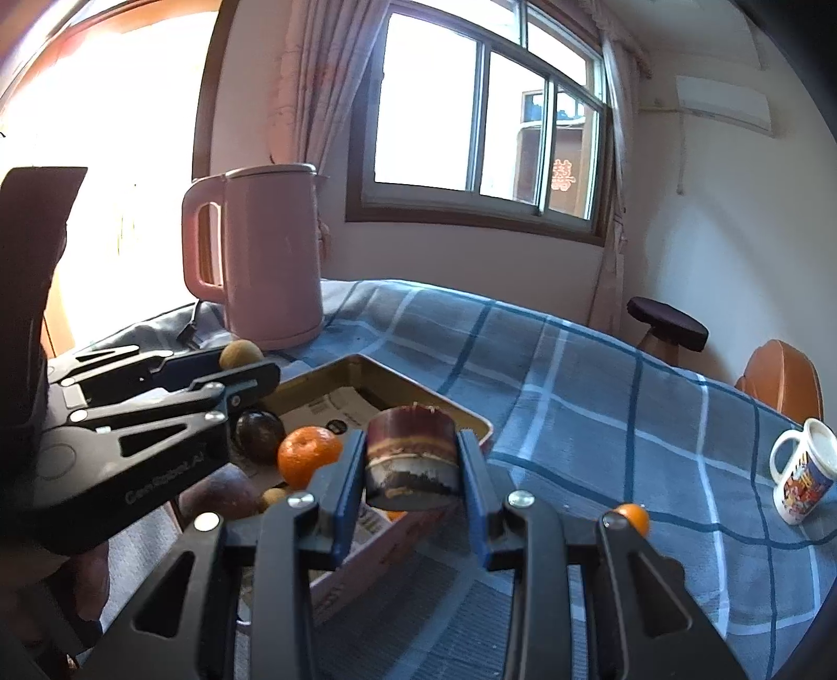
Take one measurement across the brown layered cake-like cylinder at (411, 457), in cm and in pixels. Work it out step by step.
Real span ≈ 3.0 cm
Edges: (366, 457), (457, 457)
Span in the image = 457 - 366 = 91 px
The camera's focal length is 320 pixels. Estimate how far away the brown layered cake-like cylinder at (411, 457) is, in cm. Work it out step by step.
Depth = focal length × real span / span in the image = 320 × 3.0 / 91 = 10.5 cm
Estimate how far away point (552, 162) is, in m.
1.453
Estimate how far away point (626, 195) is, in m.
1.693
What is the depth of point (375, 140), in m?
0.977
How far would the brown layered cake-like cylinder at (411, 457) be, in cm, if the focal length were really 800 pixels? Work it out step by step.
Depth = focal length × real span / span in the image = 800 × 3.0 / 91 = 26.4 cm
